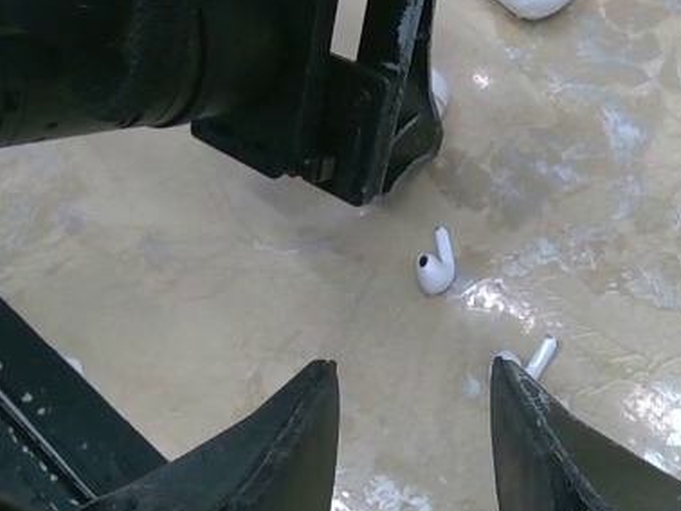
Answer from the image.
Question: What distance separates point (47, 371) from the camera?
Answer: 37.4 centimetres.

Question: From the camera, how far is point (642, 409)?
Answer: 26.1 centimetres.

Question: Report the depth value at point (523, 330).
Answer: 29.0 centimetres.

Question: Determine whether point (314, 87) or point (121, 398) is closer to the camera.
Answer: Point (314, 87).

